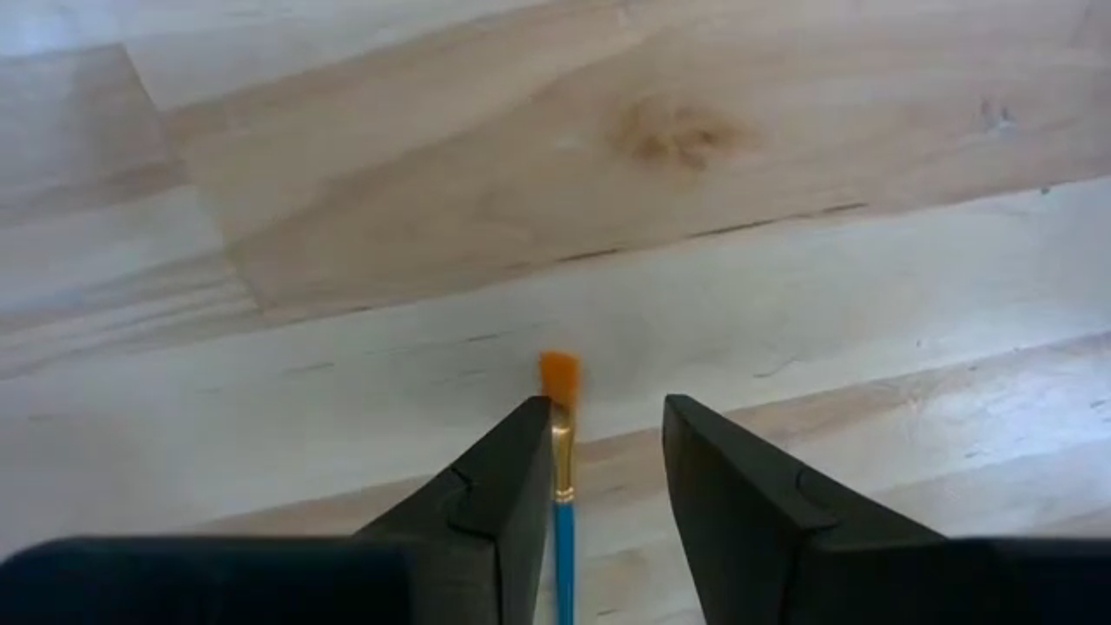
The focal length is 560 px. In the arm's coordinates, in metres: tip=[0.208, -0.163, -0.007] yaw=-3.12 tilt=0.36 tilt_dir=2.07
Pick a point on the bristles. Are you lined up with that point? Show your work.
Bristles: pixel (559, 375)
Where the gripper would land: (603, 387)
Offset right in the picture ≈ -0.009 m
Offset up in the picture ≈ 0.004 m
Picture right, in the arm's axes = (cos(yaw), sin(yaw)) = (cos(-3.12), sin(-3.12)) = (-1.000, -0.022)
Picture up, in the arm's axes = (-sin(yaw), cos(yaw)) = (0.022, -1.000)
Move = offset right × picture right + offset up × picture up = -0.009 × (-1.000, -0.022) + 0.004 × (0.022, -1.000) = (0.009, -0.004) m
New position = tip + move = (0.208, -0.163) + (0.009, -0.004) = (0.217, -0.167) m
Distance to move = √(0.009² + (-0.004)²) = 0.010 m
Lined up (within 0.02 m)? 0.010 < 0.02, so yes
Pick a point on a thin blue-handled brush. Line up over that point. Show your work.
Thin blue-handled brush: pixel (565, 523)
Where the gripper would land: (603, 387)
Offset right in the picture ≈ -0.009 m
Offset up in the picture ≈ -0.044 m
Picture right, in the arm's axes = (cos(yaw), sin(yaw)) = (cos(-3.12), sin(-3.12)) = (-1.000, -0.022)
Picture up, in the arm's axes = (-sin(yaw), cos(yaw)) = (0.022, -1.000)
Move = offset right × picture right + offset up × picture up = -0.009 × (-1.000, -0.022) + (-0.044) × (0.022, -1.000) = (0.008, 0.044) m
New position = tip + move = (0.208, -0.163) + (0.008, 0.044) = (0.216, -0.119) m
Distance to move = √(0.008² + 0.044²) = 0.045 m
Lined up to begin with (within 0.02 m)? 0.045 ≥ 0.02, so no
